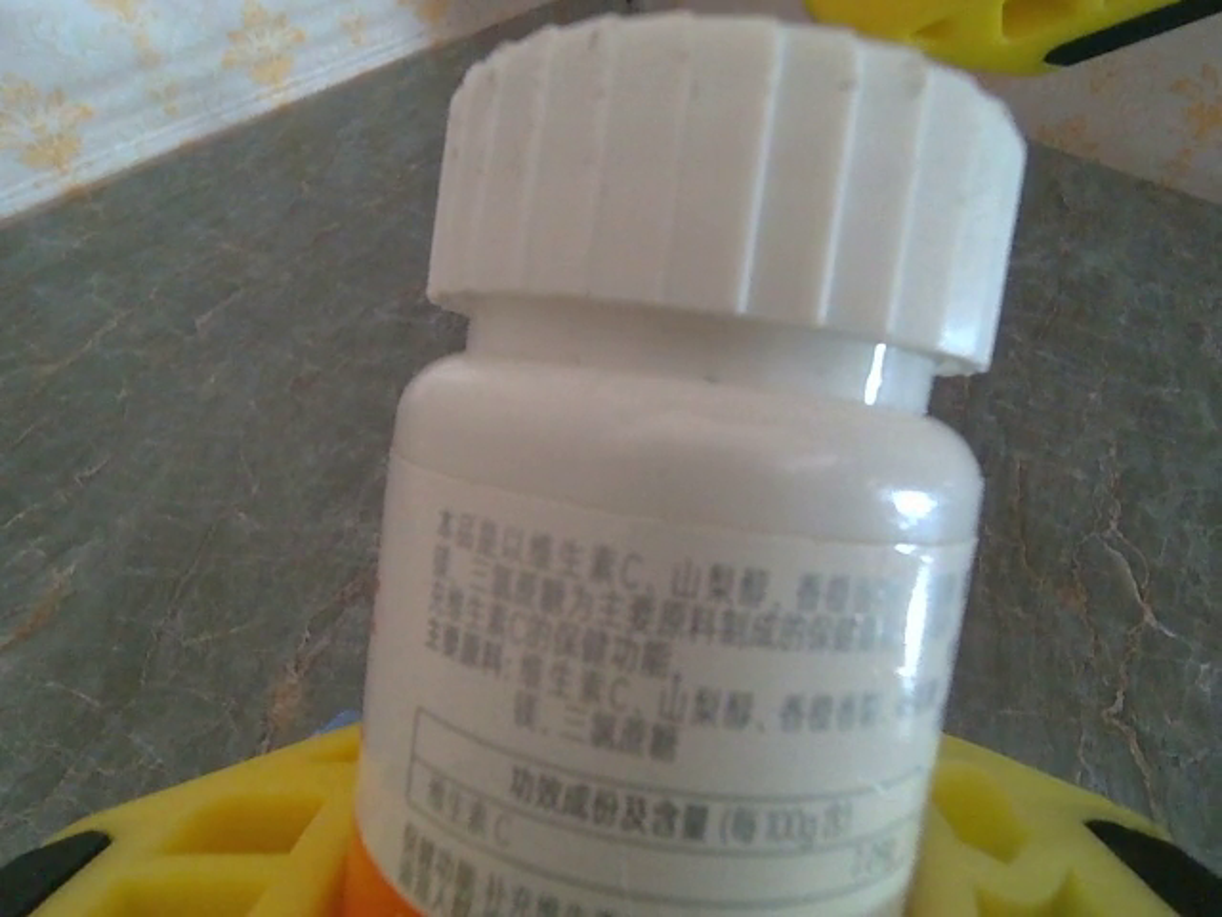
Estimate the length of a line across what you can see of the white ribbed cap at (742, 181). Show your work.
Real span: about 4.5 cm
Edge pixels: (446, 143), (1014, 216)
Apparent span = sqrt((1014 - 446)^2 + (216 - 143)^2) = 573 px
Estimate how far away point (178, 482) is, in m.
0.304
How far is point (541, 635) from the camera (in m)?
0.051
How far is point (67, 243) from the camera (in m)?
0.403
